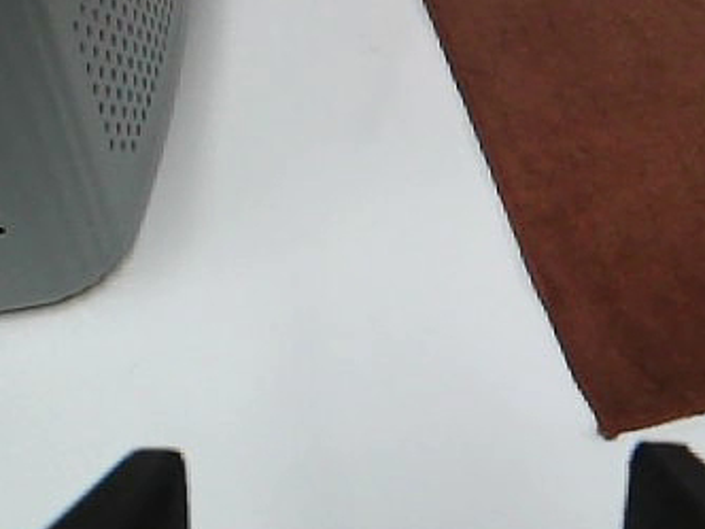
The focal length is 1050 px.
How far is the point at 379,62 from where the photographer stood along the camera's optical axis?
55.5cm

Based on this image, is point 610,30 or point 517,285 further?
point 610,30

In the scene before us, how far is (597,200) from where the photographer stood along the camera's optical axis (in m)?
0.483

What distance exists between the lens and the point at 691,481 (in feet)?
0.344

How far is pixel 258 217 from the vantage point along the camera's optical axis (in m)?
0.489

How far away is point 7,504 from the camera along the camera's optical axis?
1.322ft

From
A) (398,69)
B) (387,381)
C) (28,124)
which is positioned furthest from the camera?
(398,69)

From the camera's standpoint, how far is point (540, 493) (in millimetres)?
391

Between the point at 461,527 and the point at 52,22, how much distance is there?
231mm

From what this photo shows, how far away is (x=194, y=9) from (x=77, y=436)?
0.274 m

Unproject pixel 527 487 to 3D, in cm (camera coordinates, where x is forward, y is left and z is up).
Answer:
(39.3, -6.6, -8.4)

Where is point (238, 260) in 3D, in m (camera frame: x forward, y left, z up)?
(0.473, 0.051, 0.002)

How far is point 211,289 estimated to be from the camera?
0.463 metres

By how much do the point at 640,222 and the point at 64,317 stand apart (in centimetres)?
25.8

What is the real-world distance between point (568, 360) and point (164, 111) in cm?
23.3

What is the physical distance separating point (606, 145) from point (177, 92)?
0.221 metres

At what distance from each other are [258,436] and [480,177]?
6.65 inches

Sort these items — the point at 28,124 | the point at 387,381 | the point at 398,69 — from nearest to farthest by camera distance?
1. the point at 28,124
2. the point at 387,381
3. the point at 398,69

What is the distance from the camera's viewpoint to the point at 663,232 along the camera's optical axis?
0.469 metres

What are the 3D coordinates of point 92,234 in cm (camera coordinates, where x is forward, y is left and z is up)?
(44.0, 10.7, 1.2)

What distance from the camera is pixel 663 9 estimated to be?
57.1 centimetres

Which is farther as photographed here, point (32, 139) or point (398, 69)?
point (398, 69)

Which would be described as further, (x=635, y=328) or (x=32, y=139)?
(x=635, y=328)
